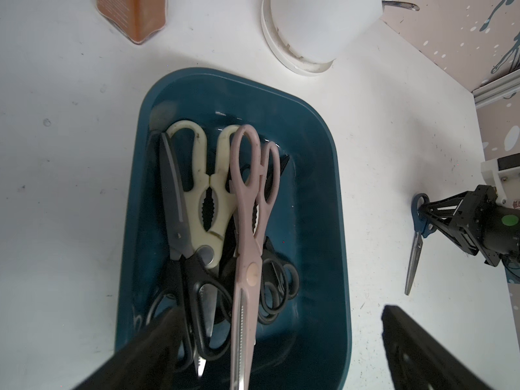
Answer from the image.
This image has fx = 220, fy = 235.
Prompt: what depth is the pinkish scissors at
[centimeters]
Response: 18.3 cm

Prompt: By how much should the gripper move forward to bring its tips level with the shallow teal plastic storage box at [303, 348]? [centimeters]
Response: 6.1 cm

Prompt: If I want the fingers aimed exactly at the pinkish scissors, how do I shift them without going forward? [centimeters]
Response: 2.9 cm to the left, 0.5 cm up

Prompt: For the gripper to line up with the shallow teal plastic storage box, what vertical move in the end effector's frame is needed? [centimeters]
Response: 13.4 cm down

